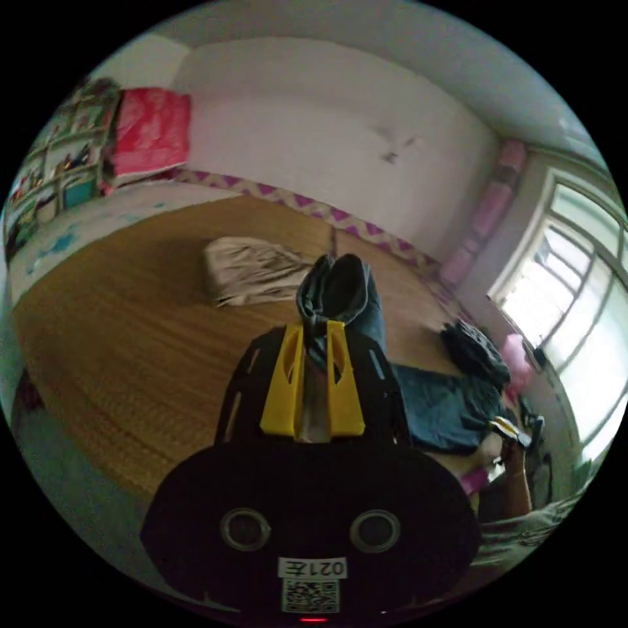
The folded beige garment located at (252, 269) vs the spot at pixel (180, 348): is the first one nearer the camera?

nope

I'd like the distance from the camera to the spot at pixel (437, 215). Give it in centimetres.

Approximately 163.7 cm.

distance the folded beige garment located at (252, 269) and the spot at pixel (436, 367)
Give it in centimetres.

It's about 77.9 cm.

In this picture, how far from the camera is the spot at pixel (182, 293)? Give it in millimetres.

Roughly 424 mm from the viewpoint.

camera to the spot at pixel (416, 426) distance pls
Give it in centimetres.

39.7 cm from the camera.

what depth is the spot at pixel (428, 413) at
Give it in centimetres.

Looks like 44.2 cm.

